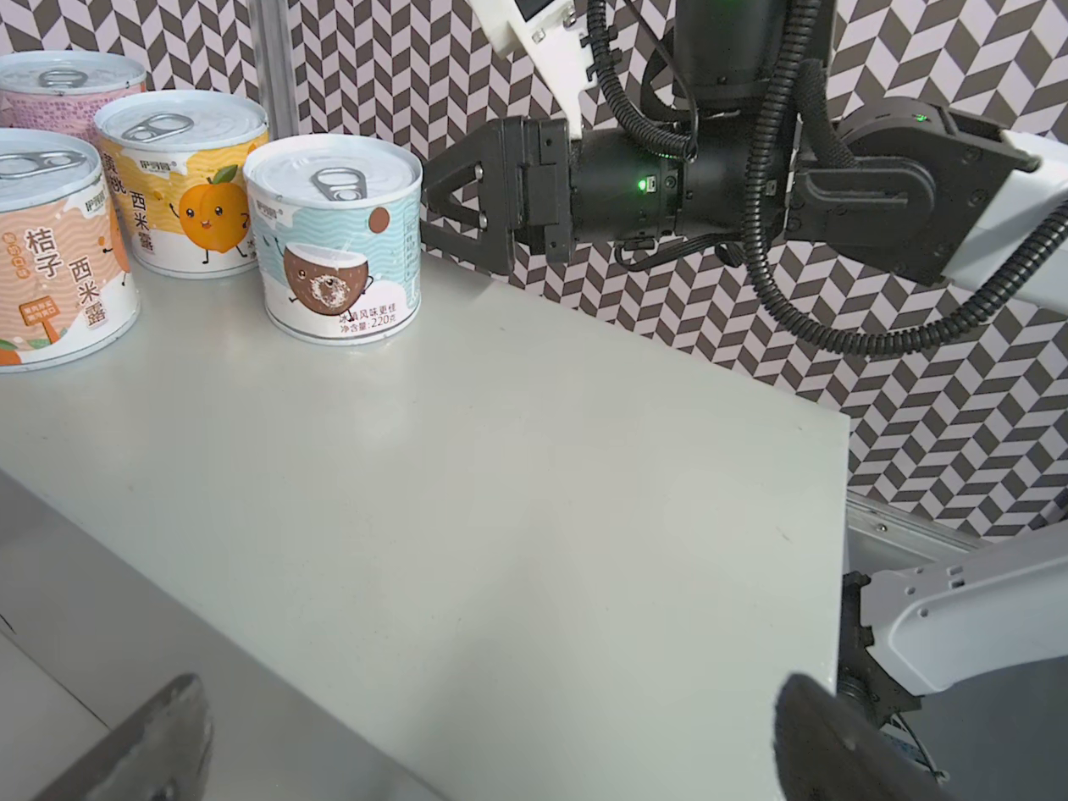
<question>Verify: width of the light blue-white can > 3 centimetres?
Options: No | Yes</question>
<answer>Yes</answer>
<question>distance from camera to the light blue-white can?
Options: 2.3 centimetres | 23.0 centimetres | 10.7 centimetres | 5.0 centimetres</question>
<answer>23.0 centimetres</answer>
